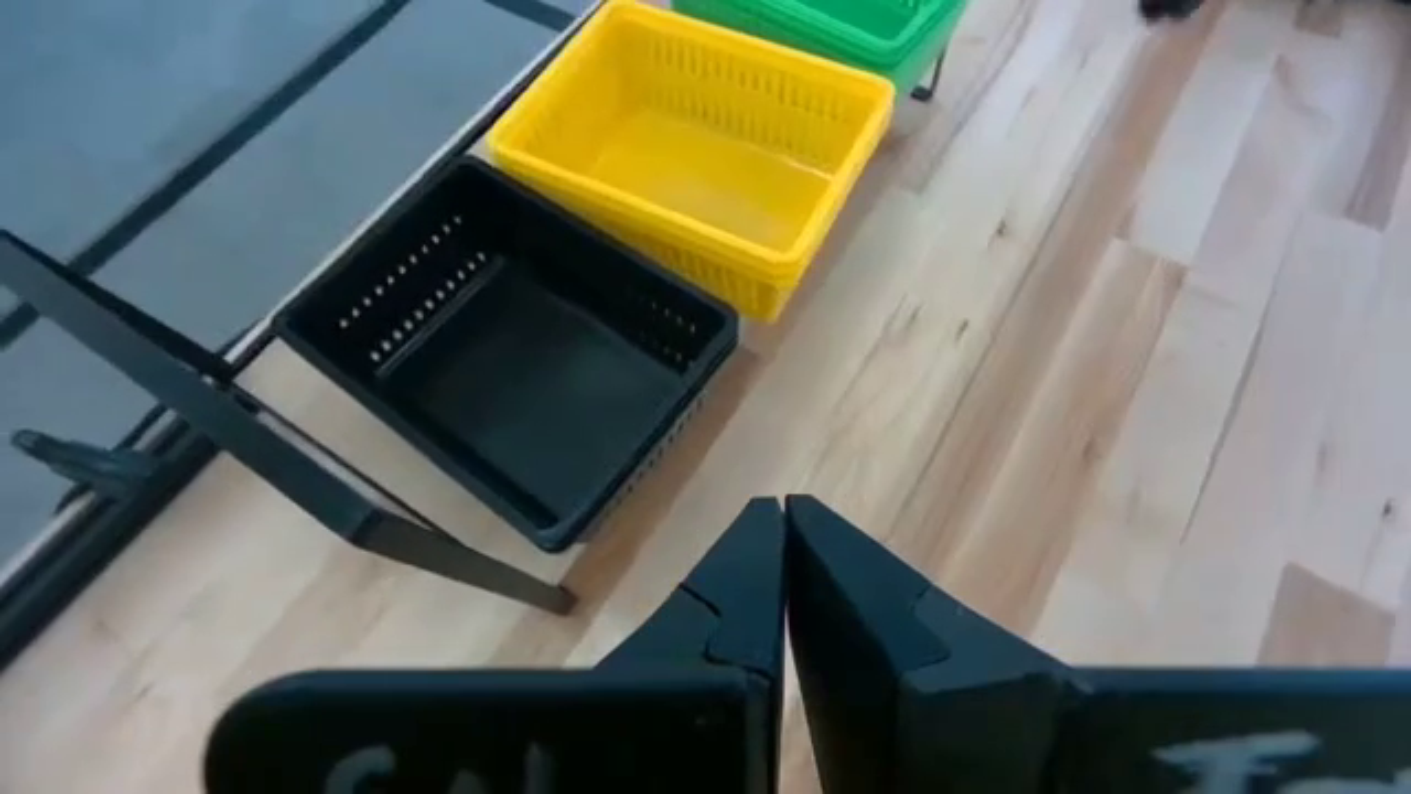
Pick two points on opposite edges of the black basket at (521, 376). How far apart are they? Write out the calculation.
True span ≈ 11.4 cm
Edges: (415, 449), (589, 233)
Span in the image = √((589 - 415)² + (449 - 233)²) = 277 px
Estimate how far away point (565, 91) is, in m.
0.346
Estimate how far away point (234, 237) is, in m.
1.577
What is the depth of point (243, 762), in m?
0.037
